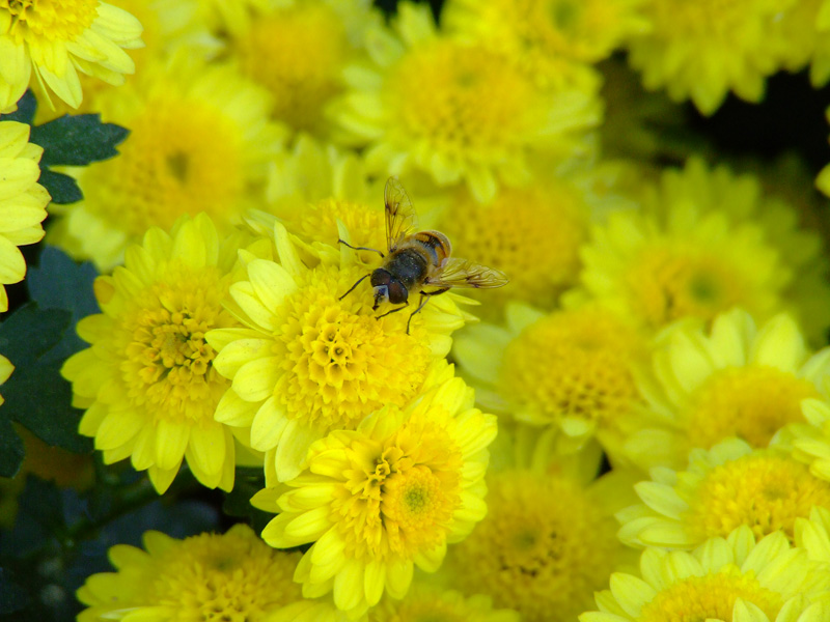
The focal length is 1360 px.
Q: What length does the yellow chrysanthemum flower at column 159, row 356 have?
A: about 0.034m
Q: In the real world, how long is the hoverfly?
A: about 0.021m
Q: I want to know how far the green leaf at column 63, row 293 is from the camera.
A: about 0.203m
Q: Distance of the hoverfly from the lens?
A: about 0.179m
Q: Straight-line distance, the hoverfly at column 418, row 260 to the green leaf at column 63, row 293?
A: about 0.058m
